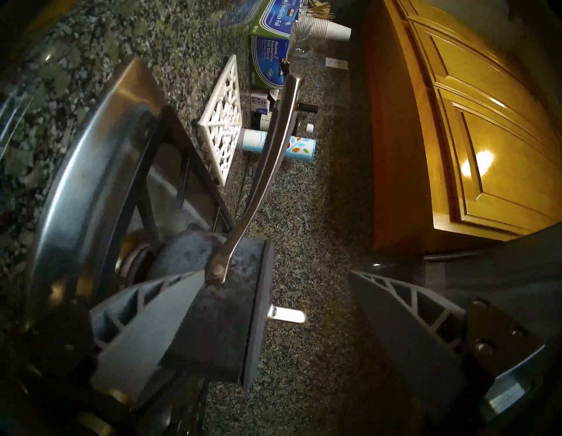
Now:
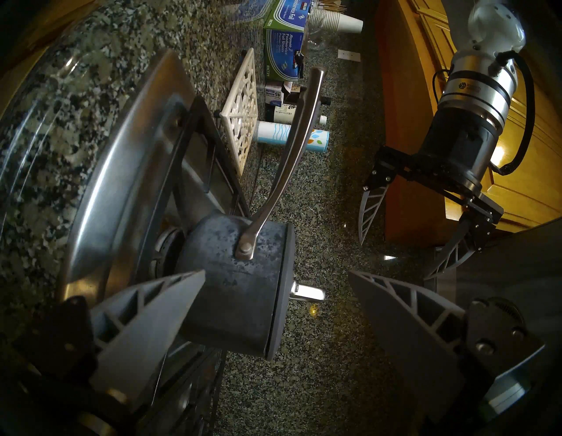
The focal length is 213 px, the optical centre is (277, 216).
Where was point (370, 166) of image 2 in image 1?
[357, 174]
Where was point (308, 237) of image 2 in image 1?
[295, 246]
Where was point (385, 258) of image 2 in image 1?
[374, 267]
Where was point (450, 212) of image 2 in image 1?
[438, 222]
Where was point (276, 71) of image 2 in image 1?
[261, 79]
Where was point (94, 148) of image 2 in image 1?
[49, 167]
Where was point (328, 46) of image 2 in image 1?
[315, 54]
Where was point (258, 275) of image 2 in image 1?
[230, 301]
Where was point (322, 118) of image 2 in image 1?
[309, 126]
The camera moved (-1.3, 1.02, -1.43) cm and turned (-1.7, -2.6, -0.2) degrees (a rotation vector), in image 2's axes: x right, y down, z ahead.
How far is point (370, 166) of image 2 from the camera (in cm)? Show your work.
In image 1: (357, 174)
Lens distortion: small
Corrected for the turn = (357, 174) rotated by (1.7, 2.6, 0.2) degrees = (369, 167)
Disparity in x = 369 − 370 = -1 px, too small to triangulate
Estimated depth ≈ 75.4 cm
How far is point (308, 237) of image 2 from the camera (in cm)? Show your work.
In image 1: (295, 246)
Lens distortion: small
Corrected for the turn = (295, 246) rotated by (1.7, 2.6, 0.2) degrees = (305, 240)
Disparity in x = 305 − 308 = -3 px, too small to triangulate
Estimated depth ≈ 68.1 cm
